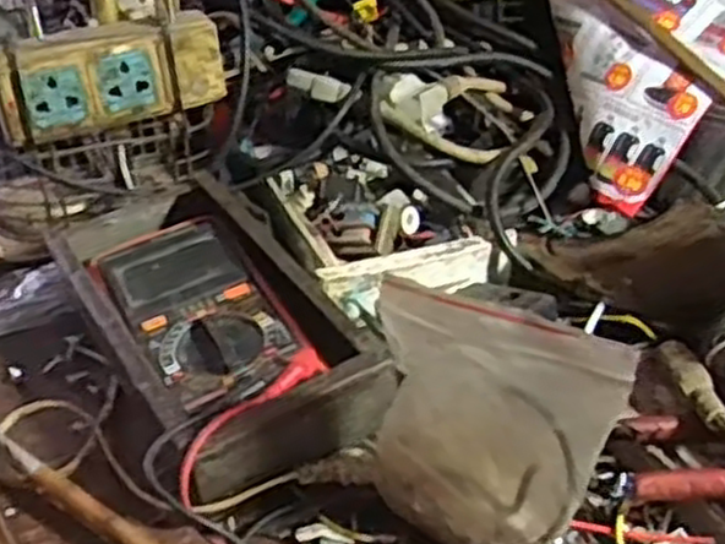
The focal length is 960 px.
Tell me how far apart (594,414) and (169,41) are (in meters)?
0.350

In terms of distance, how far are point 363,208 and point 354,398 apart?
0.171 meters

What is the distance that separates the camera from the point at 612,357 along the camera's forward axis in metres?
0.352

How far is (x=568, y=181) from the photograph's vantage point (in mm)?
709

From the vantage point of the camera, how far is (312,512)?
45.5 cm

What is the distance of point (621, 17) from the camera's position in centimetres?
64.4

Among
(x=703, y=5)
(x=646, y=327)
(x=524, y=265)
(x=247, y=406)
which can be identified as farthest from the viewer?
(x=703, y=5)

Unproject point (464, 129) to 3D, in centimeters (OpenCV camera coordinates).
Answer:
(7.6, -10.6, 70.7)

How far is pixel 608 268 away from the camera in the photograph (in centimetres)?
55.4

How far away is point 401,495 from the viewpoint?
1.398 feet

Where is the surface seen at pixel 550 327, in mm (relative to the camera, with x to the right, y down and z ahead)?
(72, 21, 362)

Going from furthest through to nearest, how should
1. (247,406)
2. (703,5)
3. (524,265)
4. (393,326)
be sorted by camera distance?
(703,5) → (524,265) → (247,406) → (393,326)

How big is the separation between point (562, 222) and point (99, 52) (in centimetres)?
34.5

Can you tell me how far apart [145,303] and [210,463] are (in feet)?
0.424

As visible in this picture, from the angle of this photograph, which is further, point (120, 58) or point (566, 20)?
point (566, 20)

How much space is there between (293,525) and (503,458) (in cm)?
11.0

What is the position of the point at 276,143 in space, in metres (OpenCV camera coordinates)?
(-0.061, -0.091, 0.680)

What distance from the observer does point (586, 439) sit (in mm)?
380

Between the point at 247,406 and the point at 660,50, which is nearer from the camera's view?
the point at 247,406

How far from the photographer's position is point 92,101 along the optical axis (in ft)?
1.883

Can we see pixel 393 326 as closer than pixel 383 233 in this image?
Yes

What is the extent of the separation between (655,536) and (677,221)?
0.245 m

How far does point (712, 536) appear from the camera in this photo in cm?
43.6
